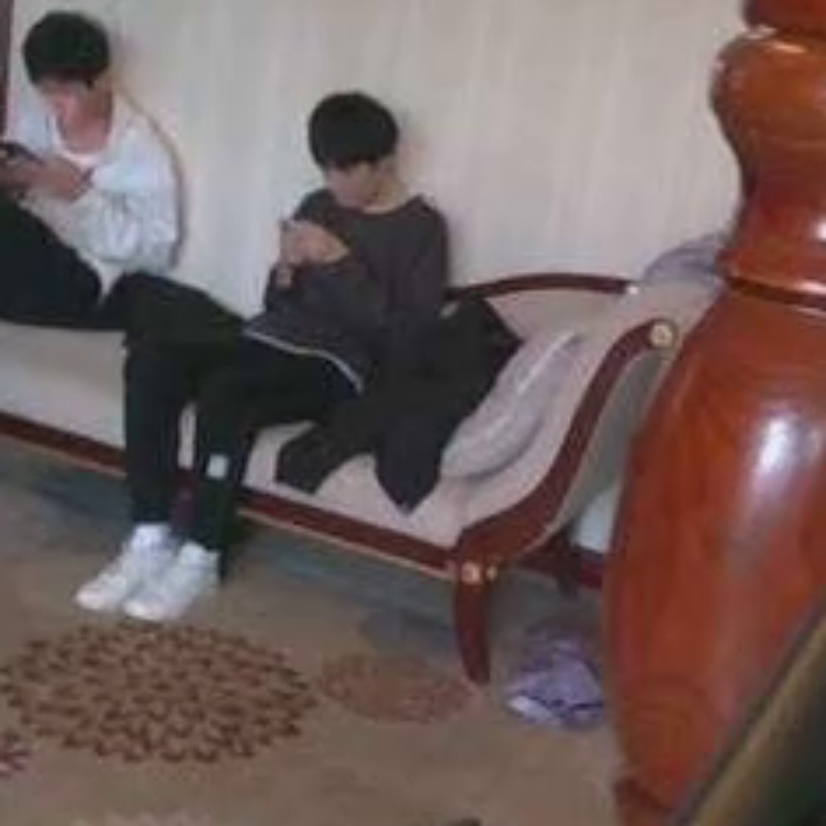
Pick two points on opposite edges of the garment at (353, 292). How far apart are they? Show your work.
Actual size ~ 39.1 cm
Edge pixels: (326, 360), (386, 214)
Size in pixels = sqrt((386 - 326)**2 + (360 - 214)**2) = 158 px
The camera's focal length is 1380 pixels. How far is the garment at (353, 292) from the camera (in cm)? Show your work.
Depth = focal length * actual size / size in pixels = 1380 * 39.1 / 158 = 341.5 cm
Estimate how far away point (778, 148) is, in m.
0.291
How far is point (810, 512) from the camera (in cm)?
29.9
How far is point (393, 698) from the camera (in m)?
2.833
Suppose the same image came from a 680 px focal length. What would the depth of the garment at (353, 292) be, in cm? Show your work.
Depth = focal length * actual size / size in pixels = 680 * 39.1 / 158 = 168.3 cm
